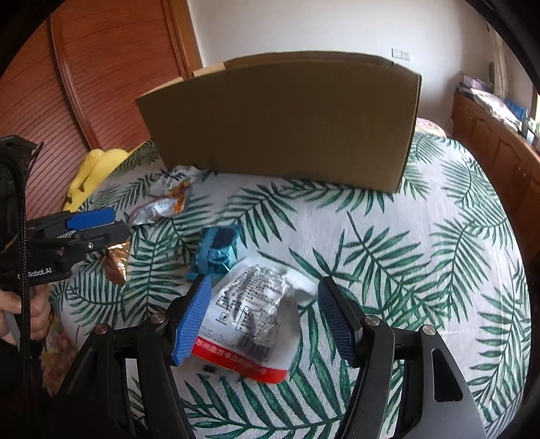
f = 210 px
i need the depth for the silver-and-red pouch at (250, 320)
Roughly 10.7 centimeters
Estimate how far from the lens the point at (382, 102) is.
Roughly 11.8 centimeters
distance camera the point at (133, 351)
Roughly 5.8 centimeters
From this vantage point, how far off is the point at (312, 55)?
Roughly 26.2 centimeters
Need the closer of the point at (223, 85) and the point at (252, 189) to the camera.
The point at (223, 85)
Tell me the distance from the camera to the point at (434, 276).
Roughly 11.7 centimeters
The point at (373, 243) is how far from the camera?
Roughly 14.8 centimeters
